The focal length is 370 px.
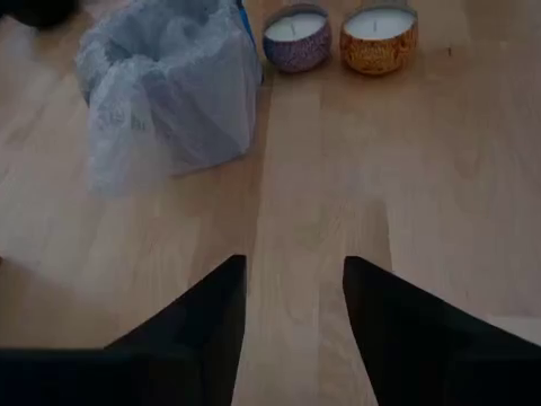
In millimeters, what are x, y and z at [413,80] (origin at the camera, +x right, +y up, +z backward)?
(115, 99, -299)

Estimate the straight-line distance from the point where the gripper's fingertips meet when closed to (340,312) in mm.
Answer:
111

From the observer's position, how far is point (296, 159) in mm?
277

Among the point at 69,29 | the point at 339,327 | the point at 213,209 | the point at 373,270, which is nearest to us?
the point at 373,270

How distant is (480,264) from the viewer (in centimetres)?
20.6

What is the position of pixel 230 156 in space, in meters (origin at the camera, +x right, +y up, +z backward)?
(-0.032, 0.037, -0.289)

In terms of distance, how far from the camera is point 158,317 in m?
0.07

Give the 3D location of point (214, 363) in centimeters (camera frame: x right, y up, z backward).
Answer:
(-1.0, -2.9, -6.5)

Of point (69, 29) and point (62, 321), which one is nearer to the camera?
point (62, 321)

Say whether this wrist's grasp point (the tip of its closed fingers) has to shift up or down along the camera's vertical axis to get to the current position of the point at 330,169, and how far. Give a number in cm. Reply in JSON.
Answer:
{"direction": "up", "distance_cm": 4.4}

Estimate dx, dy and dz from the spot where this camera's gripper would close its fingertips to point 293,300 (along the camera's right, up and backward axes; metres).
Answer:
(0.007, -0.038, -0.107)

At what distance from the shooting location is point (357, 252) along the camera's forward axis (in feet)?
0.74

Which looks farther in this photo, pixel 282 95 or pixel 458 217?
pixel 282 95

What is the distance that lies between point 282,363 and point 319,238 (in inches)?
3.12

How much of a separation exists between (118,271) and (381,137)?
0.21 metres

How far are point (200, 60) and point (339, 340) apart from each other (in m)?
0.19

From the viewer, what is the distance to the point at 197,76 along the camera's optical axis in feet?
0.76

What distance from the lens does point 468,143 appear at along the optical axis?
25.4 cm

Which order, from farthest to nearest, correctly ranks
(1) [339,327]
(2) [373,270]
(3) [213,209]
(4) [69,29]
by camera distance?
(4) [69,29]
(3) [213,209]
(1) [339,327]
(2) [373,270]

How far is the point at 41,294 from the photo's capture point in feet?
0.84

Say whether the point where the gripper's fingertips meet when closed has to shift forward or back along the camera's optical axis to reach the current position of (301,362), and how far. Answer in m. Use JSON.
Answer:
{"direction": "forward", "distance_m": 0.086}

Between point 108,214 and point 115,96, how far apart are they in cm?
10.1

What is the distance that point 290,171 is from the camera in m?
0.27

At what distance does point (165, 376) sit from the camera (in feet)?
0.14

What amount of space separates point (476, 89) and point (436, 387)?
0.28m

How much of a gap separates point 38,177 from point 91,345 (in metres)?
0.19

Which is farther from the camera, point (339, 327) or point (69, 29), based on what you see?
point (69, 29)
